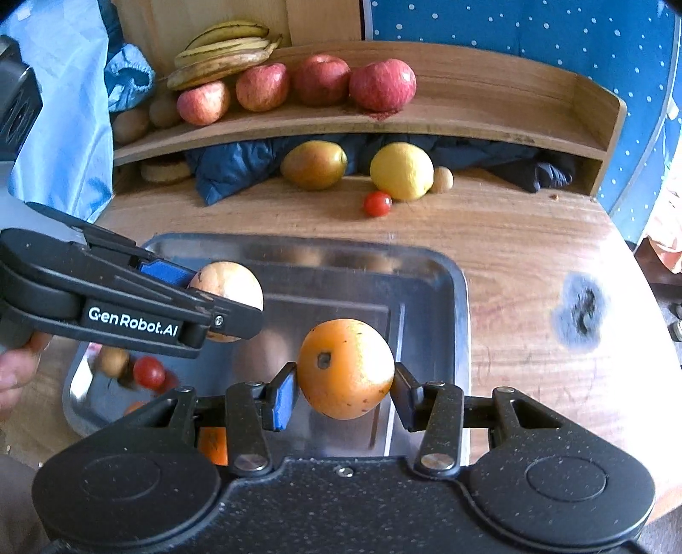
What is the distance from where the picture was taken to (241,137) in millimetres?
300

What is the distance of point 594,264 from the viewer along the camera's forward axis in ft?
0.759

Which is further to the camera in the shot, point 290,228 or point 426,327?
point 290,228

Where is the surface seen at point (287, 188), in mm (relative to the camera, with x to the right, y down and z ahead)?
(-63, -112, 327)

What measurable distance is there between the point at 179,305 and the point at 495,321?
7.78 inches

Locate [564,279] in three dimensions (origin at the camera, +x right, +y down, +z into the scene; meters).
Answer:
(0.186, -0.011, 0.225)

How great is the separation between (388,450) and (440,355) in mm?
69

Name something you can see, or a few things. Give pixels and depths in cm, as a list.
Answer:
- orange fruit [345,369]: 11.5 cm

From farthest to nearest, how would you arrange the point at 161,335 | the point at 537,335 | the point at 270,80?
1. the point at 270,80
2. the point at 537,335
3. the point at 161,335

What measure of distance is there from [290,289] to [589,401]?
23.6 centimetres

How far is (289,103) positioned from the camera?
32.4cm

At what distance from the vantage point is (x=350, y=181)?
0.326 m

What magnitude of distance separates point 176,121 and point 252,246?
0.812 feet

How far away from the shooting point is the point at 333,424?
0.175 m

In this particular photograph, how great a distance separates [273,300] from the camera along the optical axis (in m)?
0.233

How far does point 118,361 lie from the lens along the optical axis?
187 mm

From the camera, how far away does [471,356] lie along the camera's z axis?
181 mm

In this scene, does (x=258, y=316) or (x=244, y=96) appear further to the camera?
(x=244, y=96)
